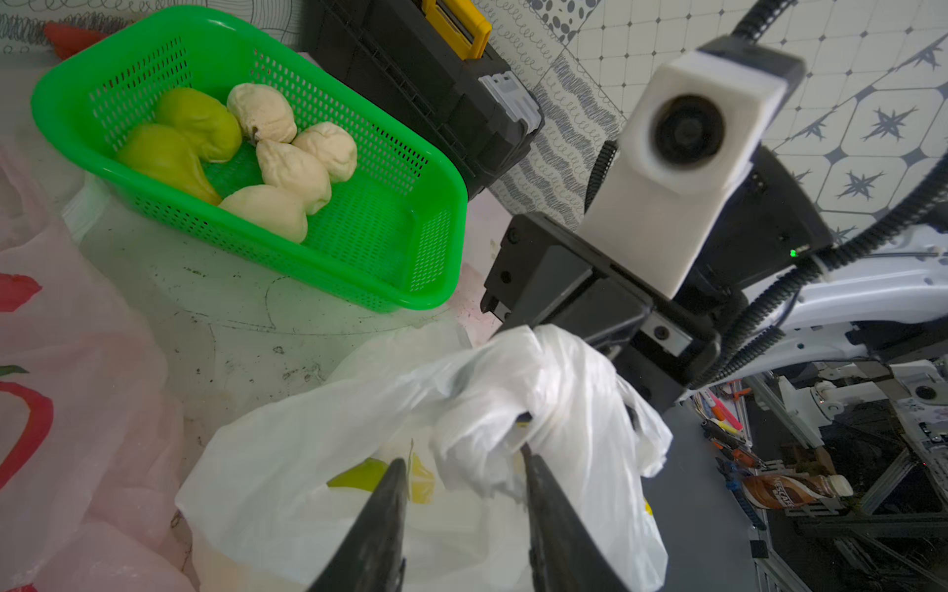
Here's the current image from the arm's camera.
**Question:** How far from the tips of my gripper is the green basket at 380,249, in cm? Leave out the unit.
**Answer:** 41.4

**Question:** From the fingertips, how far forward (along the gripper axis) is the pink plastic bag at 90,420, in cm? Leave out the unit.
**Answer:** 8.0

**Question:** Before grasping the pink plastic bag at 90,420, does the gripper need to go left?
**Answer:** yes

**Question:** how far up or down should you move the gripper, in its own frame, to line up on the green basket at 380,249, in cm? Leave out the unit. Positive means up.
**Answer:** -8.2

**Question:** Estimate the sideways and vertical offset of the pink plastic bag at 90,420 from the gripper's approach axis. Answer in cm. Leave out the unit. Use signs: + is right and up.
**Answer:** -22.2, -6.6

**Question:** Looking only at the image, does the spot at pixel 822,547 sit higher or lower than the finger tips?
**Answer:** lower

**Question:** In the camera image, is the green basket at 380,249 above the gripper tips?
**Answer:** yes

